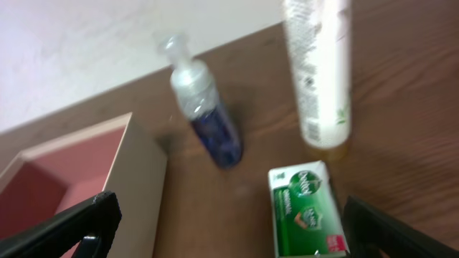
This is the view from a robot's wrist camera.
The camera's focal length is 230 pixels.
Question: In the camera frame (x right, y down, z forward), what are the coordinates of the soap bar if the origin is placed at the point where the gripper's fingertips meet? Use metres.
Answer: (0.066, 0.052, 0.089)

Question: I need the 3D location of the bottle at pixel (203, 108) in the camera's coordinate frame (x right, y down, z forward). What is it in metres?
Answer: (-0.025, -0.020, 0.239)

